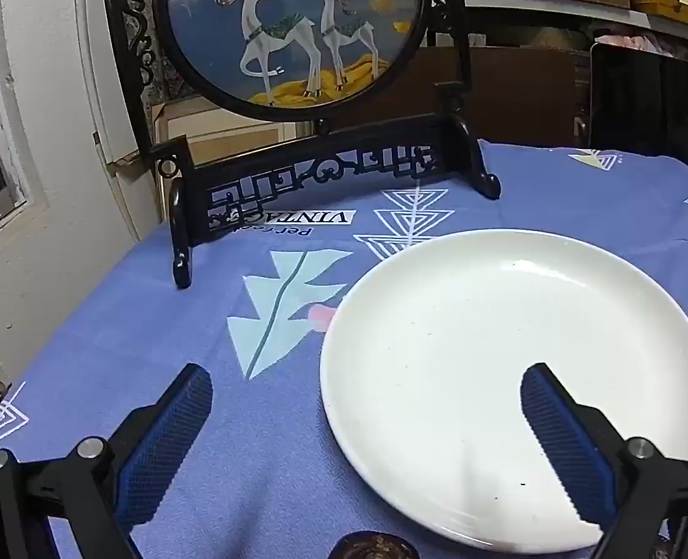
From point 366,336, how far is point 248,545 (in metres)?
0.153

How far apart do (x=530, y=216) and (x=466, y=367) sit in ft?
0.795

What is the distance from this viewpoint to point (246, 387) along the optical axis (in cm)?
25.8

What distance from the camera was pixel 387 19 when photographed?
0.355 meters

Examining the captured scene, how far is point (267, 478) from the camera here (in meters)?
0.199

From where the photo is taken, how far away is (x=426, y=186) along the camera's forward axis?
488 mm

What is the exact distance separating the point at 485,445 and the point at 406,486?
0.180 ft

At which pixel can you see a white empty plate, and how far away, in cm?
(514, 351), 23.9 cm

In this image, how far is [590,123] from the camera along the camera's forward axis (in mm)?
882

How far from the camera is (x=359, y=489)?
0.615ft

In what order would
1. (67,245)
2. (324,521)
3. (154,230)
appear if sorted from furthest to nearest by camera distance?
(67,245), (154,230), (324,521)

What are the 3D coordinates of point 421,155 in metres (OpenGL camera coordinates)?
(0.100, 0.160, -0.469)

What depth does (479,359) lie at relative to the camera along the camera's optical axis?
24.0 cm

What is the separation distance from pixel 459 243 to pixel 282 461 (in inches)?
8.48

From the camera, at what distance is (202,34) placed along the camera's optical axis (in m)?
0.315

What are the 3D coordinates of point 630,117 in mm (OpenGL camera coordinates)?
(832, 465, -806)

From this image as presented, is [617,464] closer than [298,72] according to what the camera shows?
Yes

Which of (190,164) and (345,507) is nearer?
(345,507)
